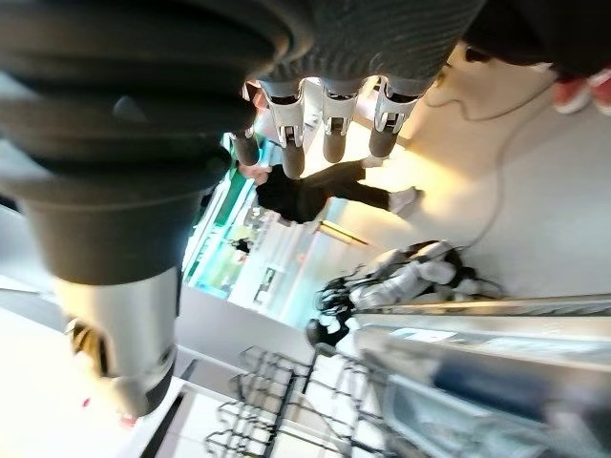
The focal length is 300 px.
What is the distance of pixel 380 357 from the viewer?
41.0 cm

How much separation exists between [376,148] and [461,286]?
0.824m

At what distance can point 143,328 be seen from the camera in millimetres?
87

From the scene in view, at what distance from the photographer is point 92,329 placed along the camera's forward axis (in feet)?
0.273

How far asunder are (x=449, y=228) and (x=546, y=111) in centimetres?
48.6

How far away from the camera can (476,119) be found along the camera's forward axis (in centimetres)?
135.5

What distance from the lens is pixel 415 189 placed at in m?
1.607

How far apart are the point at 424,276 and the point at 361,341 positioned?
1.463 ft

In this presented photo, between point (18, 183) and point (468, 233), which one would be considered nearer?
point (18, 183)

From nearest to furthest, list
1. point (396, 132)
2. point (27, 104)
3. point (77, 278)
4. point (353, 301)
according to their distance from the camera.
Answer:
point (27, 104), point (77, 278), point (396, 132), point (353, 301)

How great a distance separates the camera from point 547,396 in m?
0.198

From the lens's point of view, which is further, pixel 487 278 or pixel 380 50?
pixel 487 278

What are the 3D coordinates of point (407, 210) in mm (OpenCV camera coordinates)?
(619, -177, 1609)

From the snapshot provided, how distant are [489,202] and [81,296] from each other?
4.123 ft

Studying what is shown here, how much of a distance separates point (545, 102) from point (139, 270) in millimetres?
1380

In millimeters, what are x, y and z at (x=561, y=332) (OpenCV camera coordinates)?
(180, 59, 200)

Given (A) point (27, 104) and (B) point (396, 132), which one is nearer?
(A) point (27, 104)

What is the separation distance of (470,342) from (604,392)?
3.94 inches

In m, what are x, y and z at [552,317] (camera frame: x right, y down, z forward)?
(0.181, 0.051, 0.208)

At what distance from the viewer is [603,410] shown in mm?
166

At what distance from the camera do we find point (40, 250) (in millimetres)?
66

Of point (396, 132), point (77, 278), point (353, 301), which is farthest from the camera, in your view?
point (353, 301)

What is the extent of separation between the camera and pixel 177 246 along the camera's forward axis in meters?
0.082
